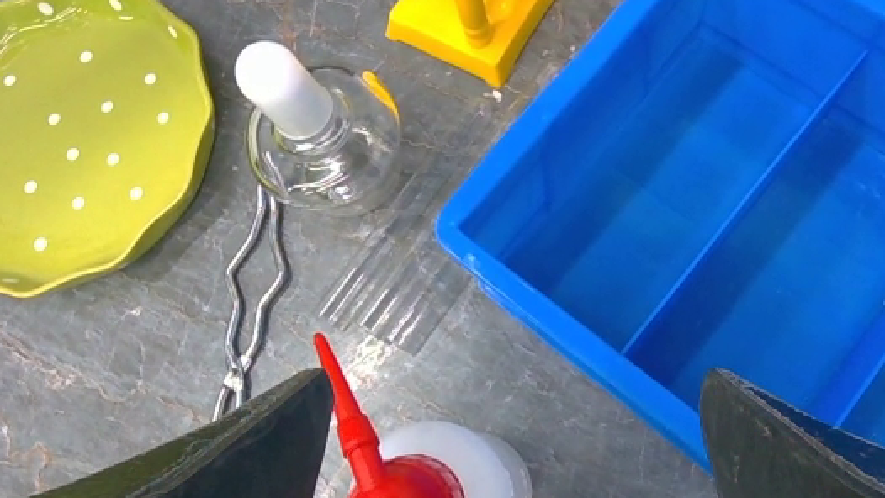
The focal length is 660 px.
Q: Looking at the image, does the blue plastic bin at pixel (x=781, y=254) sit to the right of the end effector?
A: Yes.
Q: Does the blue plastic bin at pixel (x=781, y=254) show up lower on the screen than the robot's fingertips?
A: No.
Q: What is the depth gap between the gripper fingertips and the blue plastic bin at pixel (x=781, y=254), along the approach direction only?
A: About 5.9 inches.
